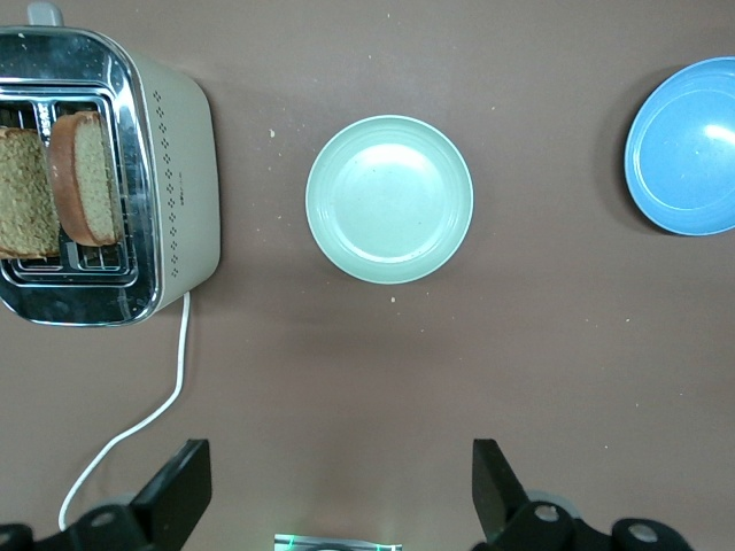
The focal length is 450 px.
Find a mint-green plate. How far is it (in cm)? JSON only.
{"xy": [389, 200], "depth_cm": 54.7}
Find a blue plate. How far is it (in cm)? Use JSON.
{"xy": [686, 146], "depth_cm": 52.4}
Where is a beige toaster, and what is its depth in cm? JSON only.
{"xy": [178, 172], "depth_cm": 42.3}
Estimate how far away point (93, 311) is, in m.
0.399
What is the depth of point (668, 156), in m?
0.527
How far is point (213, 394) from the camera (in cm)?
62.0
